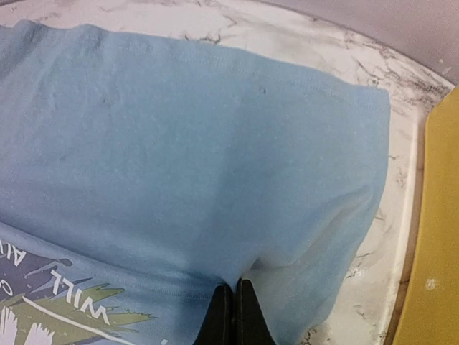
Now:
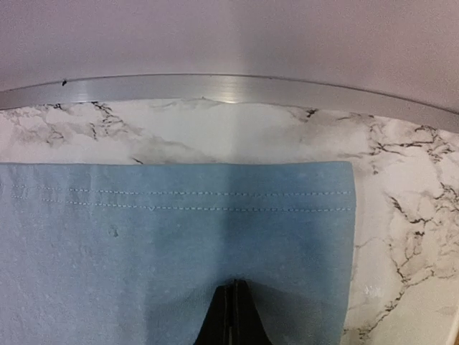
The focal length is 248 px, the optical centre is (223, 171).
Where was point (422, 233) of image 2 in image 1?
[377, 83]
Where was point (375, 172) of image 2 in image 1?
[347, 48]
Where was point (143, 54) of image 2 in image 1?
out of view
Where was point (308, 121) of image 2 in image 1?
[313, 22]
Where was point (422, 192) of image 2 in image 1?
[375, 66]
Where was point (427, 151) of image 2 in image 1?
[379, 52]
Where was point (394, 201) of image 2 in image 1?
[358, 62]
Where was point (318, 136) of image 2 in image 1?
[318, 28]
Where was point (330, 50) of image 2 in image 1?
out of view
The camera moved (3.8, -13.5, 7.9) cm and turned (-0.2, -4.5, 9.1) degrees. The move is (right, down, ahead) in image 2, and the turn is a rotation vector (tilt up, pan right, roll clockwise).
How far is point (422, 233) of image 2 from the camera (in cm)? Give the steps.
Same point in image 1: (377, 83)
Lens distortion: too large to triangulate
Depth by eye ~ 9.6 cm
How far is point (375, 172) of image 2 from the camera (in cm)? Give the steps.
Same point in image 1: (347, 48)
Lens distortion: too large to triangulate
Depth by eye ~ 10.6 cm
